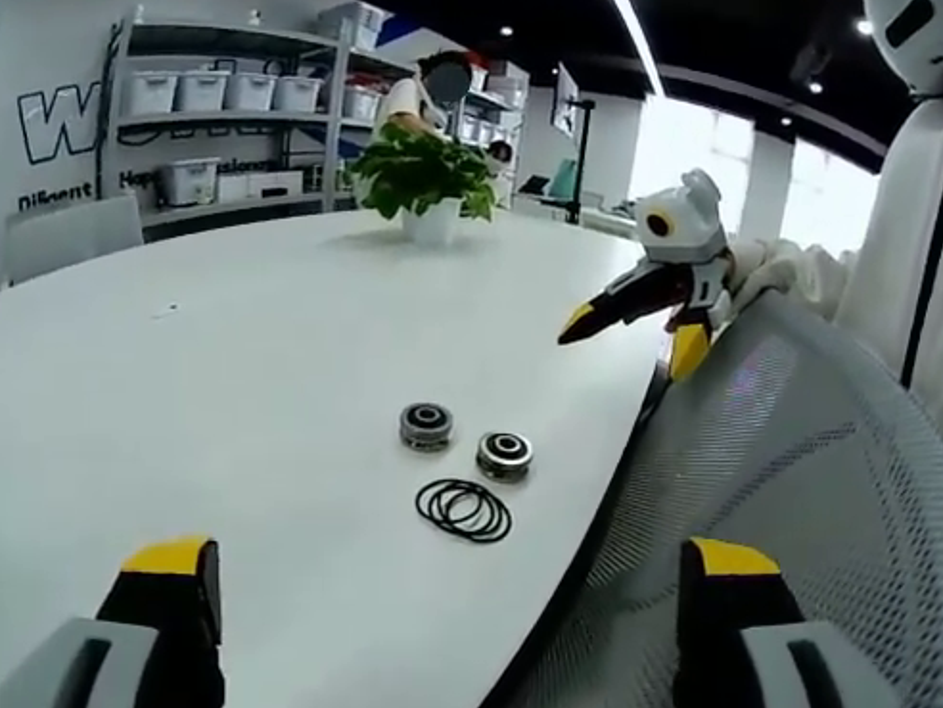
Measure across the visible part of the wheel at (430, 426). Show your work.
Physical size ≈ 4.0 cm
Edge pixels: (401, 426), (453, 426)
Apparent size = 453 - 401 = 52 px
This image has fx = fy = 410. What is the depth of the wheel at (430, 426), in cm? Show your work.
Distance = focal length · physical size / apparent size = 410 · 4.0 / 52 = 31.5 cm
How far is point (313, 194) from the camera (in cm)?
240.2
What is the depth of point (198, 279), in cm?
60.3
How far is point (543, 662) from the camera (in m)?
0.182
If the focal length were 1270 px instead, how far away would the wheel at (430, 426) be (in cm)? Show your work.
Distance = focal length · physical size / apparent size = 1270 · 4.0 / 52 = 97.7 cm
